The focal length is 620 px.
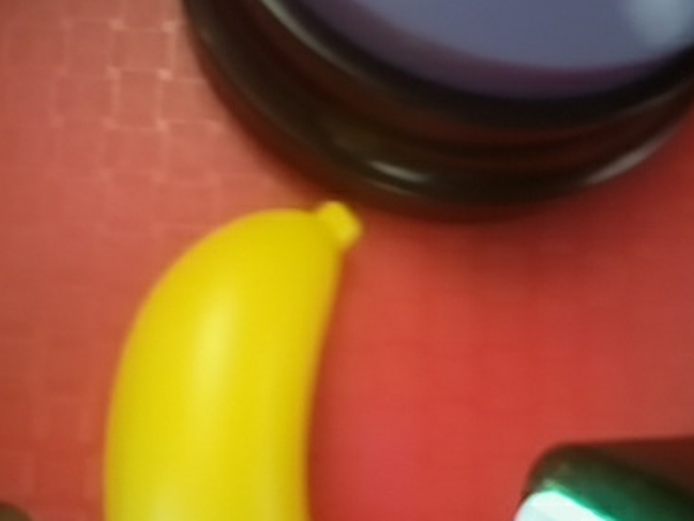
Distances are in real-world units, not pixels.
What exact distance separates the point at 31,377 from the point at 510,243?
7.6 cm

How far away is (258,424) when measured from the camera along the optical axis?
6.9 cm

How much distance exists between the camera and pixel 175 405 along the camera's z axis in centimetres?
6.8

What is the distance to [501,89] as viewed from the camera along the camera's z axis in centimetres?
7.4

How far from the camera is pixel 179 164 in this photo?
9.5cm

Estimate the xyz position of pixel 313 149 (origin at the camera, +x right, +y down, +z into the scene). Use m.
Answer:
(-0.005, -0.015, 0.088)

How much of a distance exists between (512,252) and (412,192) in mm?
21

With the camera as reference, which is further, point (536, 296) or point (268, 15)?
point (536, 296)

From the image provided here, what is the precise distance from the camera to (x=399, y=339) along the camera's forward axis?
94mm

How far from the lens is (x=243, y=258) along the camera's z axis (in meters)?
0.075

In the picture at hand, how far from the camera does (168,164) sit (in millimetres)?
95

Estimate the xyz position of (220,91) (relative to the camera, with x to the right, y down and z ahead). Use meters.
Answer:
(-0.019, -0.026, 0.096)

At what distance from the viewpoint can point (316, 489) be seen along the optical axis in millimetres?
88

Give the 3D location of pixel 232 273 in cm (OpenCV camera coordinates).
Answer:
(-1.4, 0.1, 7.4)

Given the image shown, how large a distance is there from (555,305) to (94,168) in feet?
0.243

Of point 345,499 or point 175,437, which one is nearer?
point 175,437

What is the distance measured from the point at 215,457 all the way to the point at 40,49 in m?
0.071

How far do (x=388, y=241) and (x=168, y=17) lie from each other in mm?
50

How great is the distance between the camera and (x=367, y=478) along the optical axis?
89mm

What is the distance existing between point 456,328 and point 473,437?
17mm

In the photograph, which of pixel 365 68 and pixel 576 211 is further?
pixel 576 211
